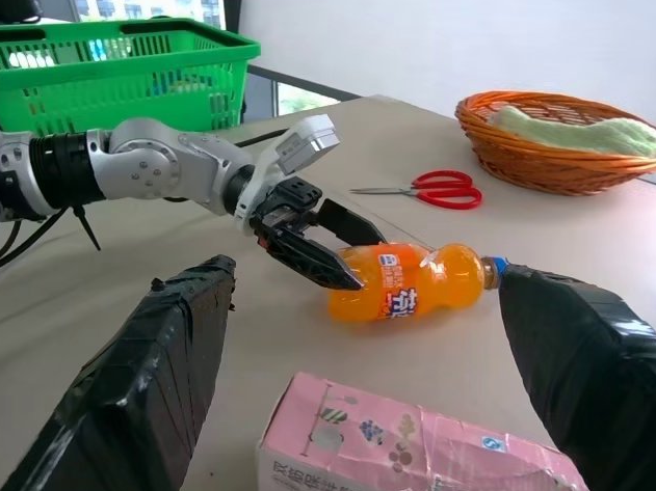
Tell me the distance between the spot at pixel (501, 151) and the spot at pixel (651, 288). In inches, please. About 8.7 in.
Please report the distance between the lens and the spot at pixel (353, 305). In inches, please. It's roughly 12.0 in from the lens.
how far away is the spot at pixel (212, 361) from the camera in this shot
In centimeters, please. About 8.6 cm from the camera.
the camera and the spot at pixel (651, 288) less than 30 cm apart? no
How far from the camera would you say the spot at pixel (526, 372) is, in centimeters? Maybe 8.7 cm.
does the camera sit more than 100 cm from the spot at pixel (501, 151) no
